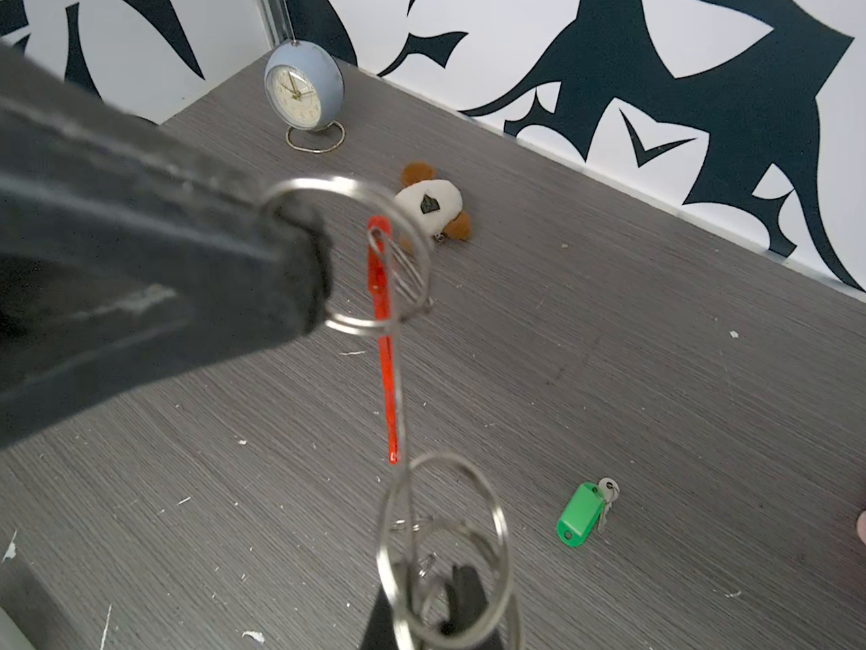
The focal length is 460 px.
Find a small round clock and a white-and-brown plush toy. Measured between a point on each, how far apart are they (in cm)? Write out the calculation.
Small round clock: pixel (301, 73), depth: about 51.1 cm
White-and-brown plush toy: pixel (429, 195), depth: about 48.1 cm
Gap in the image plane: about 19.7 cm
Depth gap = 51.1 - 48.1 = 3.0 cm
Total distance = sqrt(gap in the image plane^2 + depth gap^2) = sqrt(19.7^2 + 3.0^2) = 19.9 cm
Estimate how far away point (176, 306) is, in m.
0.061
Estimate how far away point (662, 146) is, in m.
0.508
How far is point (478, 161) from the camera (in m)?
0.562
